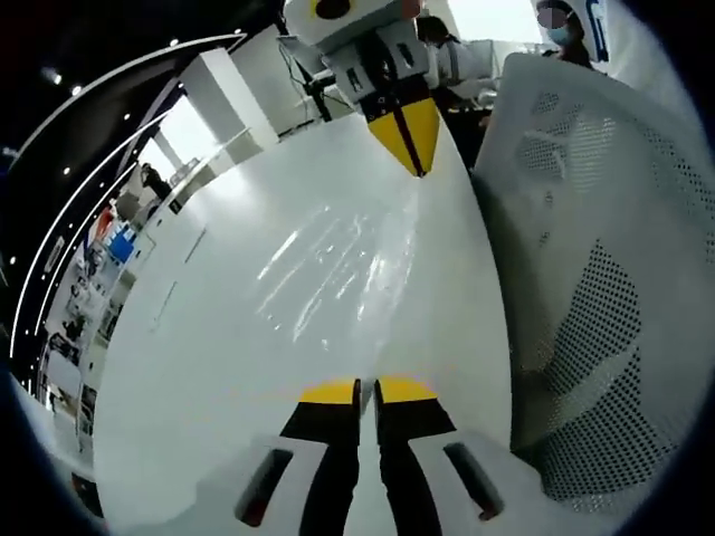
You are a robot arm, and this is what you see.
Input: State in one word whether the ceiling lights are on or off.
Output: On
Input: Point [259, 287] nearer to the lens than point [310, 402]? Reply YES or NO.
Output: NO
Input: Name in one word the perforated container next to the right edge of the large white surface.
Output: Basket
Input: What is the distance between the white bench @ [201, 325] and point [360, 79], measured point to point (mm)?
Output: About 343 mm
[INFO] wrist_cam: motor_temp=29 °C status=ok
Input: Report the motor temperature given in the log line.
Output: 29 °C
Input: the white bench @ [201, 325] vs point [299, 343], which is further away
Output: The white bench @ [201, 325]
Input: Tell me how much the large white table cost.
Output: The photo doesn't show what the table cost, so I can't tell.
